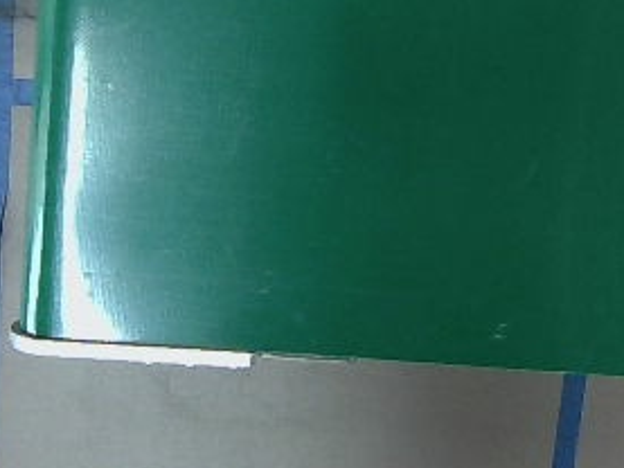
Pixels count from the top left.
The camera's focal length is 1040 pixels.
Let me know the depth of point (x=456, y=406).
44.4 centimetres
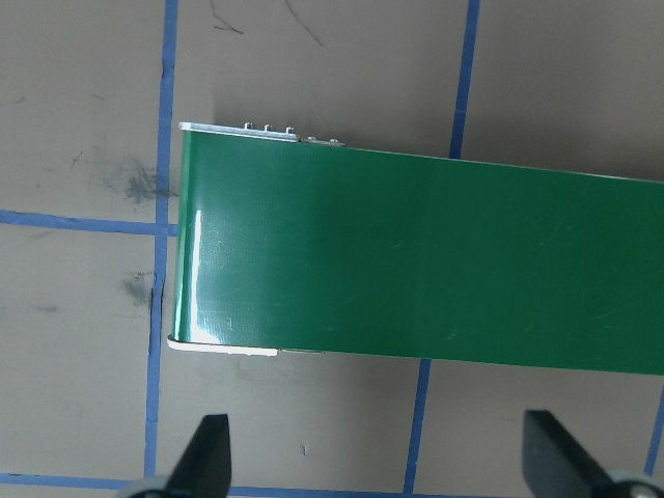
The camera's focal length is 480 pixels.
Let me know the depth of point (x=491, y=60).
40.3 centimetres
